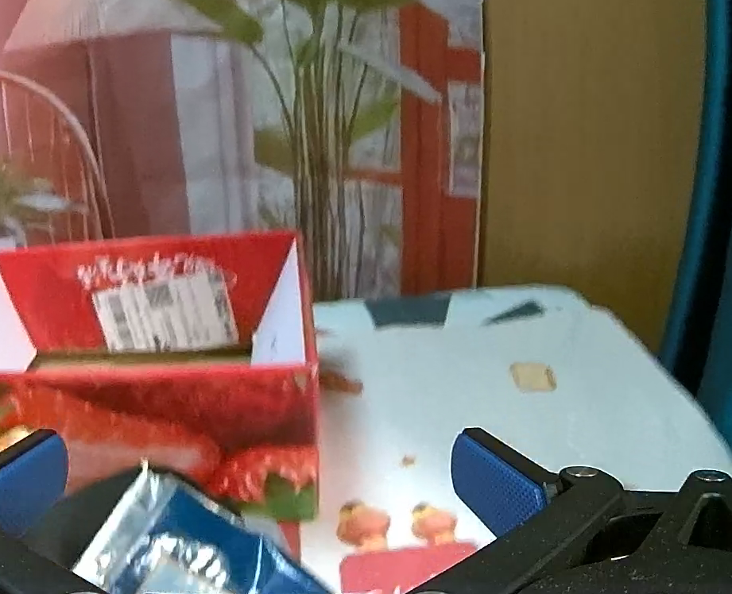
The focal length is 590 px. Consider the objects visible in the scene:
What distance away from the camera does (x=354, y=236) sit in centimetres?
78.4

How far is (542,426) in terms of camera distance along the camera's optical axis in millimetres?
475

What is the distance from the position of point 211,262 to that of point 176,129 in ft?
0.888

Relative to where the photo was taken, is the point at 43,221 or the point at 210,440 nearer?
the point at 210,440

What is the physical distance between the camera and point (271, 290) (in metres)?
0.539

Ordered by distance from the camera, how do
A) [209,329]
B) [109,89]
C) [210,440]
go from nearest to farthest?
[210,440], [209,329], [109,89]

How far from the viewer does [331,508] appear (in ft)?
1.293

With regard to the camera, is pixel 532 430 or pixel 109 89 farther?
pixel 109 89

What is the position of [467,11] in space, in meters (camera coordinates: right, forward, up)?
(0.138, 0.674, 0.350)

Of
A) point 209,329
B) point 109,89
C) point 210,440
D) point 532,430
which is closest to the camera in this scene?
point 210,440

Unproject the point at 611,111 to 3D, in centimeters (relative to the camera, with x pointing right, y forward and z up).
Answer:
(34.2, 73.3, 24.6)

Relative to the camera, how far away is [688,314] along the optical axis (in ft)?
1.837

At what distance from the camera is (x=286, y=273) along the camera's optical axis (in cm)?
50.9

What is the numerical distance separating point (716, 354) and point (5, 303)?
0.664 metres

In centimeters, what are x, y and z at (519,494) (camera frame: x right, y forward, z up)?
(3.0, 10.5, -3.6)

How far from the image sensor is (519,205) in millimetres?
776

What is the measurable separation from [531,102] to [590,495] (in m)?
0.712

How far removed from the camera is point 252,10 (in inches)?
25.49

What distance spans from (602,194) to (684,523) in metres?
0.784

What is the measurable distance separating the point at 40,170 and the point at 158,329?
1.123 feet

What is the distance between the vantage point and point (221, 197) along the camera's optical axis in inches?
29.34

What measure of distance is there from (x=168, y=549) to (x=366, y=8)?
62.7 centimetres

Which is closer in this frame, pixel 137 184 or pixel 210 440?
pixel 210 440
